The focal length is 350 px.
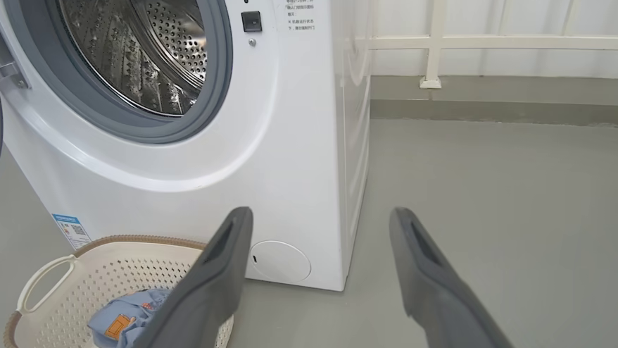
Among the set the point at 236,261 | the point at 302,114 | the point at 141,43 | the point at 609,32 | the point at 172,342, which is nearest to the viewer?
the point at 172,342

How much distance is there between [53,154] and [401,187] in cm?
69.8

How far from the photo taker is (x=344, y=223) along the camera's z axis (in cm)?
52.3

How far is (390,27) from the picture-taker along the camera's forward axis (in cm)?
109.5

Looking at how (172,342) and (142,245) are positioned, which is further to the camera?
(142,245)

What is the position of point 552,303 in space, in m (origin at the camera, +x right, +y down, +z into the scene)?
(0.388, 0.207, 0.553)

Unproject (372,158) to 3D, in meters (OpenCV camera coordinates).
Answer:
(0.174, -0.041, 0.955)

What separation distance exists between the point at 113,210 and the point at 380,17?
0.93 m

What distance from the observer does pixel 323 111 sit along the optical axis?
15.62 inches

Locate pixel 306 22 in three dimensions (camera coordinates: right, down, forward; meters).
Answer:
(-0.003, -0.152, 0.345)

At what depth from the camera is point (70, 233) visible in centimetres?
67.9

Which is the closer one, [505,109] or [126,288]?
[126,288]

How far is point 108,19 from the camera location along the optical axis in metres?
0.62

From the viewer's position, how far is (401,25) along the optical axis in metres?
1.08

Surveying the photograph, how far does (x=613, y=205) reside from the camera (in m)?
0.72

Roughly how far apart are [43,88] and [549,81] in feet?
4.45

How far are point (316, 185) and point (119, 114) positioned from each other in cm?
32.2

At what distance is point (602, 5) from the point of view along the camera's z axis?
94.1 centimetres

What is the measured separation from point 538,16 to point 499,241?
75.1cm

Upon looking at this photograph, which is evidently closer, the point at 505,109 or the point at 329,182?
the point at 329,182

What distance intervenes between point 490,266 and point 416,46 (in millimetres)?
726

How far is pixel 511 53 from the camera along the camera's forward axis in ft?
3.77

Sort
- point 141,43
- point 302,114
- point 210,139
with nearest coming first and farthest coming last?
point 302,114 → point 210,139 → point 141,43
